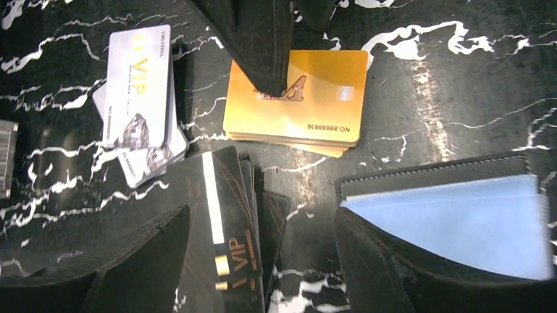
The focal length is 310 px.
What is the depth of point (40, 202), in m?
0.27
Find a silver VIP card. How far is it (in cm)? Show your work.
Location: (135, 111)
Edge pixels: (134, 149), (138, 29)
Apparent size = √((138 - 134)² + (149 - 29)²) = 120 px
Physical size ≈ 8.9 cm
Distance from the camera = focal length · physical size / apparent size = 310 · 8.9 / 120 = 23.0 cm
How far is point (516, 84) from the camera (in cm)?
17.4
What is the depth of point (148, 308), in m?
0.10
